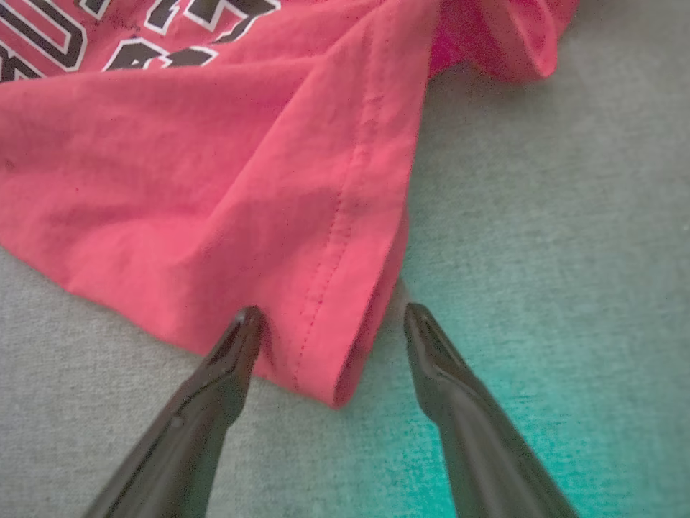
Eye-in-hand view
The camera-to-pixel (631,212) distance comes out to 11 centimetres.
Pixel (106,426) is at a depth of 10 centimetres.
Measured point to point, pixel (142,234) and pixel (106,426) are 7 centimetres apart.
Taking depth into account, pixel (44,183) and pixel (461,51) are 17 centimetres apart.
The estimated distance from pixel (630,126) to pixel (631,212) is 3 centimetres.
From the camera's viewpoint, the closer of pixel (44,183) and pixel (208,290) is pixel (208,290).
